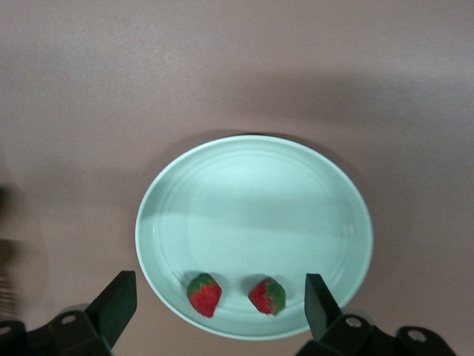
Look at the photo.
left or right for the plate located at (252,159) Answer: Right.
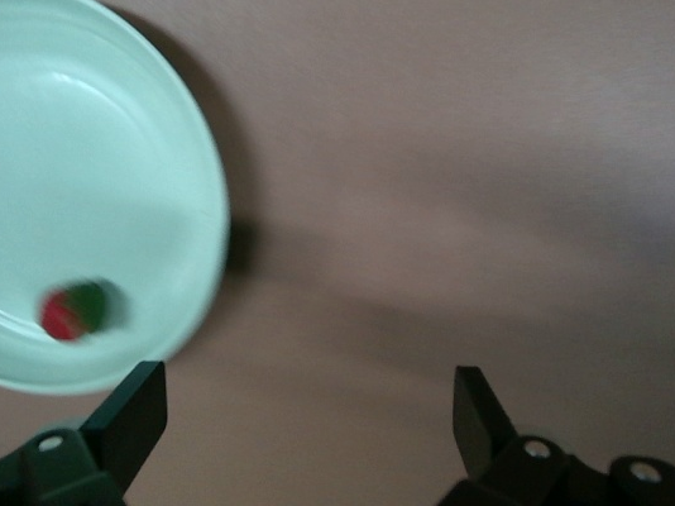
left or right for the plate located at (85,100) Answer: Left.
